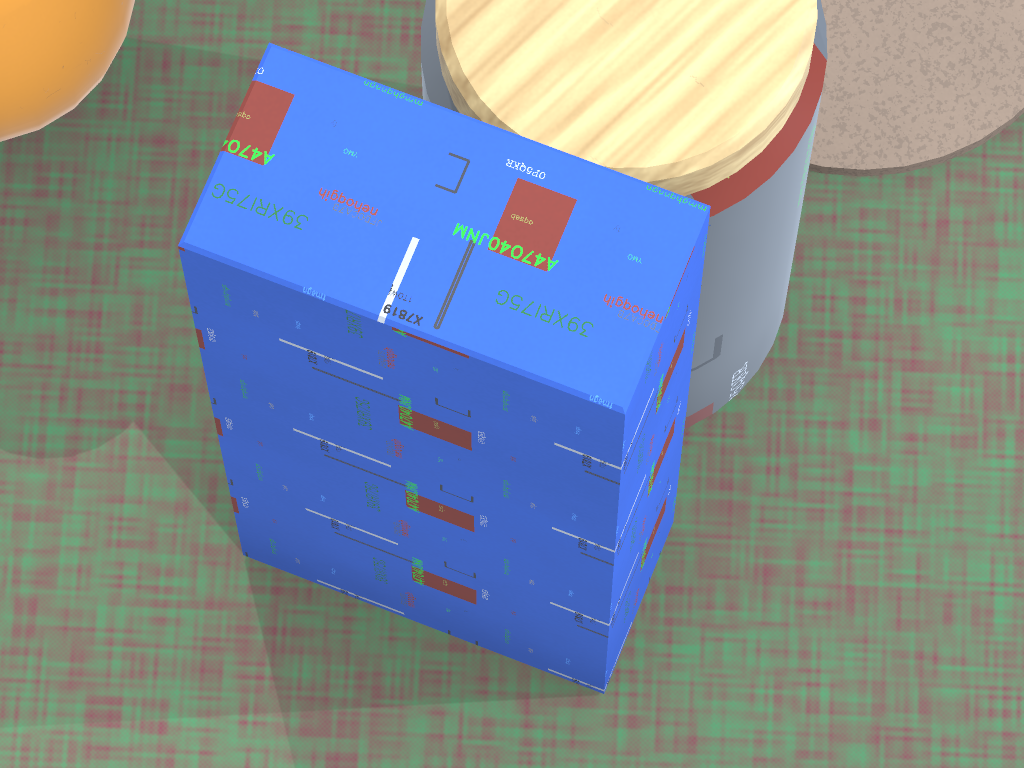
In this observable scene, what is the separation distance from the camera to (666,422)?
2.657 ft

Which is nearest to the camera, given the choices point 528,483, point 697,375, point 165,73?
point 528,483

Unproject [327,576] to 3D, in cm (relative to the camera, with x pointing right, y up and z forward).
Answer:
(-3.7, -3.9, 90.1)

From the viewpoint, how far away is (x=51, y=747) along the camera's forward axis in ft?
2.95

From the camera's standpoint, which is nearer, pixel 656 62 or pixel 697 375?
pixel 656 62

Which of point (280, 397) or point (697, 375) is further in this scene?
point (697, 375)

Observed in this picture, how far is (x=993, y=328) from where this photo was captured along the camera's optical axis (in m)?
0.93

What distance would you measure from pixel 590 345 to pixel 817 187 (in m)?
0.22

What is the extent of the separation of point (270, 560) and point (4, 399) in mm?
67

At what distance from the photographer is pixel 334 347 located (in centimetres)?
75.5

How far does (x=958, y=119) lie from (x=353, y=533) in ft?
0.56

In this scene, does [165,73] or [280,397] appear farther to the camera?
[165,73]

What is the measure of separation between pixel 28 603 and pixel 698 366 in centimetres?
14.7

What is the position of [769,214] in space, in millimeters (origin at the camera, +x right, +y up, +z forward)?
(47, 31, 820)

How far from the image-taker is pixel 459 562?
85.2cm

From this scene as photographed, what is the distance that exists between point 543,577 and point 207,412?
0.11 m

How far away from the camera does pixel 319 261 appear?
0.73 m

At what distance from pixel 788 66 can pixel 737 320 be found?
0.09 metres

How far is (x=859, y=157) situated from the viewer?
93.6cm

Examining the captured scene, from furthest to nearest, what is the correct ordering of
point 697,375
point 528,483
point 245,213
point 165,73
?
point 165,73 → point 697,375 → point 528,483 → point 245,213

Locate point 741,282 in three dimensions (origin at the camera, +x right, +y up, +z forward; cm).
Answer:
(4.4, 1.9, 84.5)

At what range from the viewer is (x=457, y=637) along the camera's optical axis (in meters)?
0.91

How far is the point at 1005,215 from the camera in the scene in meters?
0.94
